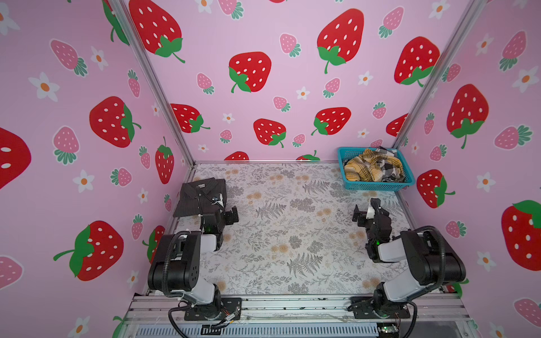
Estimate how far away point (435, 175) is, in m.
0.89
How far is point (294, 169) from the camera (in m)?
1.20
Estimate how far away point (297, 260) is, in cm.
87.0
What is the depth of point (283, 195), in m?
1.08
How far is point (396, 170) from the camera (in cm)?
103.0
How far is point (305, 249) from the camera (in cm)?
90.0
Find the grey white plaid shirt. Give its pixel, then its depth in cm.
(390, 173), 101.5 cm
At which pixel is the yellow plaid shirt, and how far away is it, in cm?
(364, 167), 105.6 cm
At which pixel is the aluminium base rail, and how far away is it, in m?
(439, 315), 0.738 m
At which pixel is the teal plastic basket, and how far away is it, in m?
(352, 185), 1.055 m
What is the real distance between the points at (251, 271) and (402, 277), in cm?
53.9
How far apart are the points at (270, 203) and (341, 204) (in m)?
0.36
